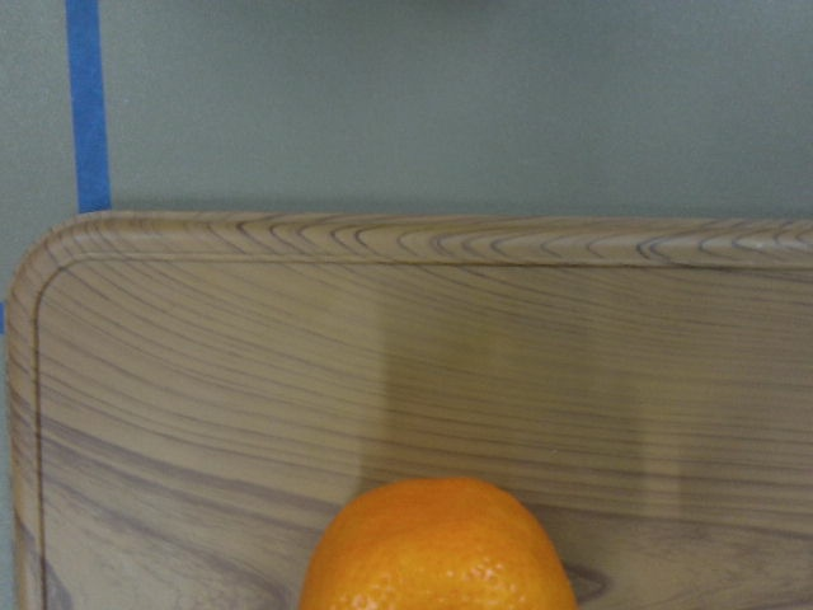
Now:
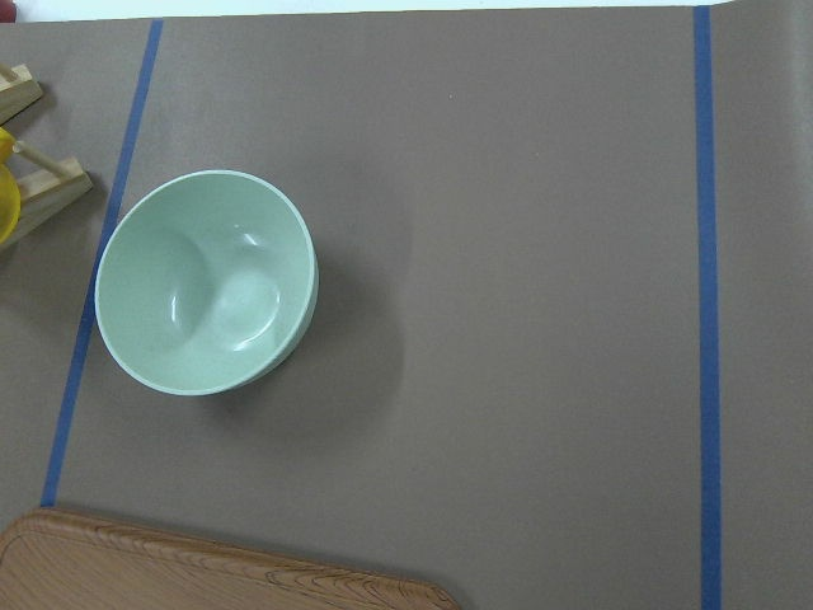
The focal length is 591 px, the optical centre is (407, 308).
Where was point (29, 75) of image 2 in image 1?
out of view
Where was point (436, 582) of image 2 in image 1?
out of view
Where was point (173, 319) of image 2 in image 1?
out of view
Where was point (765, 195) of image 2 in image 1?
out of view
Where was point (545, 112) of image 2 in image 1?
out of view
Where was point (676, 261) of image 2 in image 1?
out of view
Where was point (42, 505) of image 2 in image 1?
[84, 209]
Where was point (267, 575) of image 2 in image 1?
[639, 247]
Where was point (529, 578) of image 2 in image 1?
out of view
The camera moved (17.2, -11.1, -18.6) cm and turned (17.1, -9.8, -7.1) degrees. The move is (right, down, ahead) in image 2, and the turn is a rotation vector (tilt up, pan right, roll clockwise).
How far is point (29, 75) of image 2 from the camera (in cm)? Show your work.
In image 1: out of view, so can't triangulate
Estimated depth ≈ 45.7 cm
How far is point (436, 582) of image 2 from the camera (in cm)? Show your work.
In image 1: out of view, so can't triangulate
Estimated depth ≈ 33.4 cm
